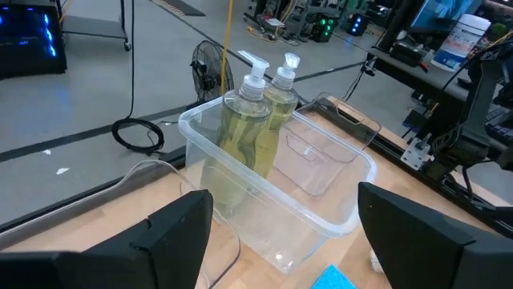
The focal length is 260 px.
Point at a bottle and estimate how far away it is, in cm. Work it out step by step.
Pixel: (278, 95)
Endpoints: (255, 159), (297, 56)
Size in pixels = √((297 − 255)² + (159 − 56)²) = 111 px
True size ≈ 15.0 cm
Depth = focal length × true size ÷ size in pixels = 260 × 15.0 ÷ 111 = 35.1 cm
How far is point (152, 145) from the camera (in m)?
1.687
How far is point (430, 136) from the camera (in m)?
0.802
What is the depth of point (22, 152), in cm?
141.6
